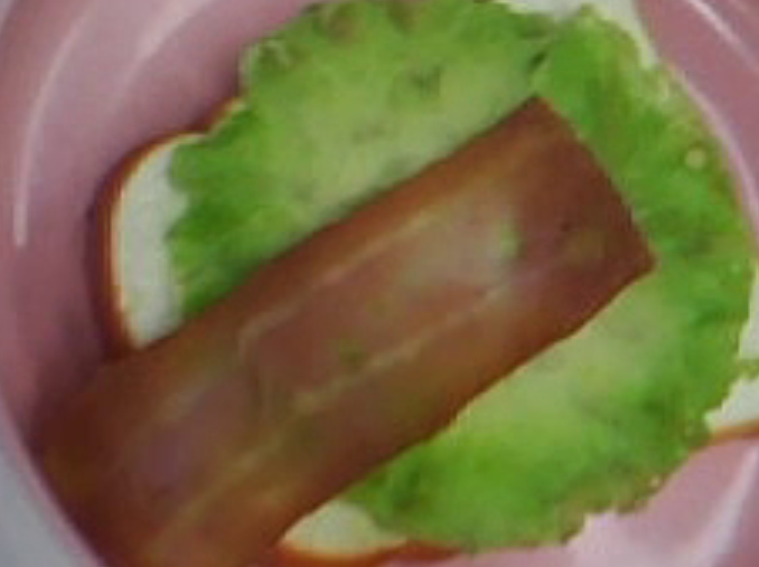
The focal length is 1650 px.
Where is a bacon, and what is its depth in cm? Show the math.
Pixel: (209, 437)
Opposite edges: (81, 531), (601, 172)
Size in the image = √((601 - 81)² + (531 - 172)²) = 632 px
True size ≈ 12.2 cm
Depth = focal length · true size / size in the image = 1650 · 12.2 / 632 = 31.9 cm
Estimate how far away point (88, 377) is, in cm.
31.7
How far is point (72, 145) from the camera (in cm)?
33.1
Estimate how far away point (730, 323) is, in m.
0.331
